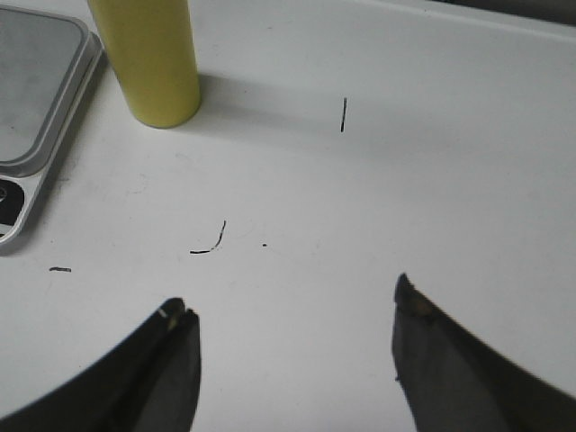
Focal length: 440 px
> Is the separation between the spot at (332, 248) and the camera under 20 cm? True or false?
false
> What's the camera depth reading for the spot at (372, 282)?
Close to 33.9 cm.
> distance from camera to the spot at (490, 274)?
Depth: 34.9 cm.
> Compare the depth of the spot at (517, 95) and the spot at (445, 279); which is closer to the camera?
The spot at (445, 279) is closer to the camera.
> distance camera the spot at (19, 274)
Looks like 31.8 cm.
